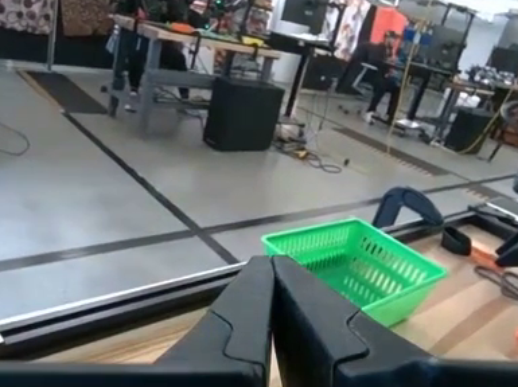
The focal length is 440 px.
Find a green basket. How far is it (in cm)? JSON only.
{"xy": [380, 273], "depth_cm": 45.2}
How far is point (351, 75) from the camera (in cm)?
508.6
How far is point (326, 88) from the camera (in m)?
5.308
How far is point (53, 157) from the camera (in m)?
2.802
